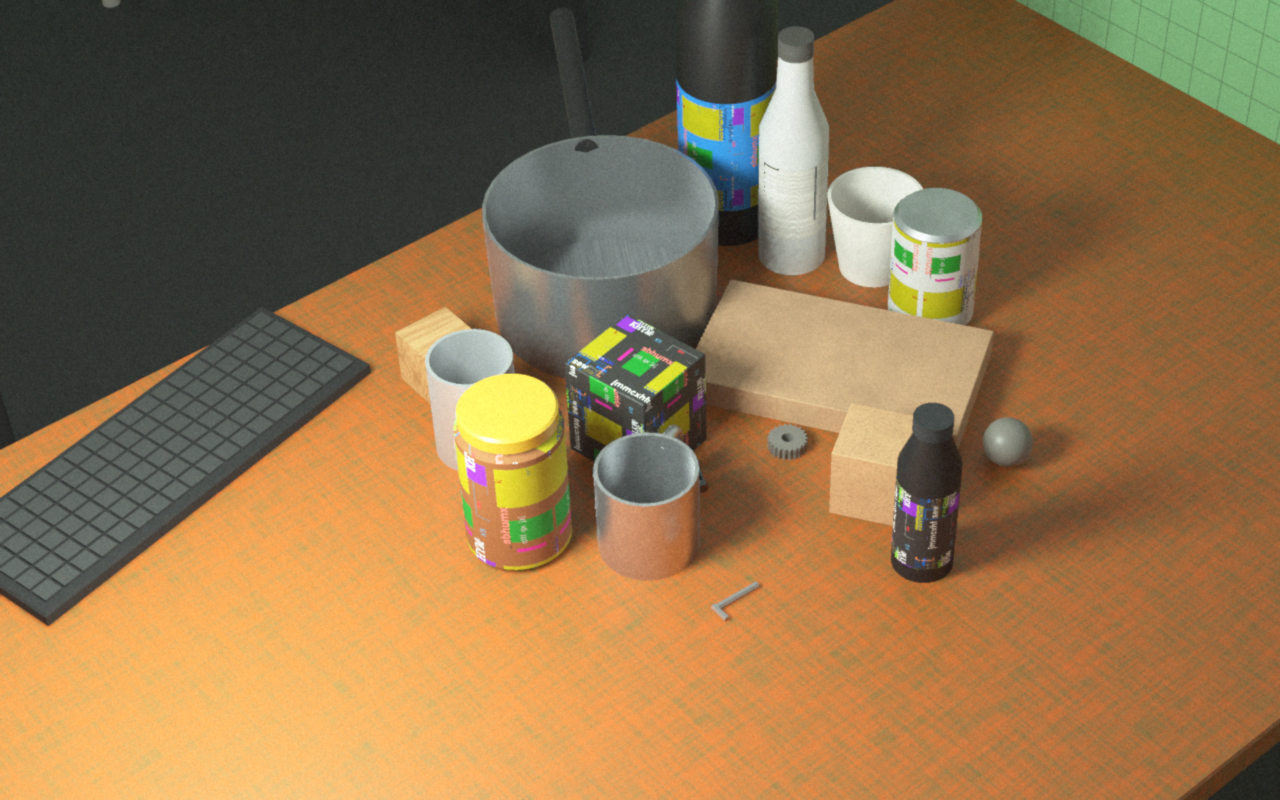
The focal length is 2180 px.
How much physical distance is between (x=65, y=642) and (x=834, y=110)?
916 millimetres

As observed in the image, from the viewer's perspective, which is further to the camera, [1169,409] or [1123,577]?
[1169,409]

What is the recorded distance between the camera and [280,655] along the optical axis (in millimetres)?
1631

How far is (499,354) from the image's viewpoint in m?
1.759

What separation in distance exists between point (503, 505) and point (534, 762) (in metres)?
0.199

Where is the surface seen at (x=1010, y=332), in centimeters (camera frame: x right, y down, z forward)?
(31.9, -5.8, 187.7)

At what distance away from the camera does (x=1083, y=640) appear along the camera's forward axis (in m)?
1.618

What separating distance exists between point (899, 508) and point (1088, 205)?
1.662ft

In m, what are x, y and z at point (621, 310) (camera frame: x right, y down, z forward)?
(-0.015, -0.074, 1.791)

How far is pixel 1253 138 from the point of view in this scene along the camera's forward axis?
6.803ft

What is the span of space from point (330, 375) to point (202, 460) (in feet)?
0.450

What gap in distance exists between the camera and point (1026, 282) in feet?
6.319

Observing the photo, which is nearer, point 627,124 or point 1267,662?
point 1267,662

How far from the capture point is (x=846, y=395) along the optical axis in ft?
5.857

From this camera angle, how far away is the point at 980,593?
5.431ft

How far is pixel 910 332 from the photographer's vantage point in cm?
184.1

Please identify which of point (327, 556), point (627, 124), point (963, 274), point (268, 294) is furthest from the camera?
point (627, 124)
